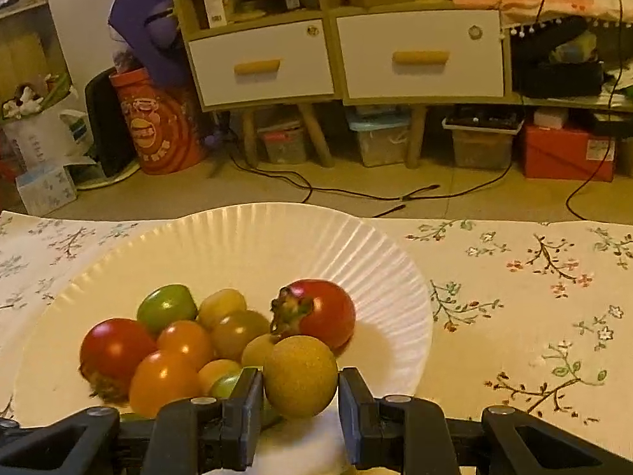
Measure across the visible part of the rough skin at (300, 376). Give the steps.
True size ≈ 2.5 cm
Edge pixels: (296, 335), (305, 418)
Apparent size = √((305 - 296)² + (418 - 335)²) = 83 px
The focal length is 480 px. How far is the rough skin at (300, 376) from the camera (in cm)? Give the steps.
Distance = focal length × true size / apparent size = 480 × 2.5 / 83 = 14.5 cm
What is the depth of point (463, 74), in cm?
92.7
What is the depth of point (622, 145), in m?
0.893
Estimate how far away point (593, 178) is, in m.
0.937
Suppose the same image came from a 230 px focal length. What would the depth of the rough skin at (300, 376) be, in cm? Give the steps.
Distance = focal length × true size / apparent size = 230 × 2.5 / 83 = 6.9 cm
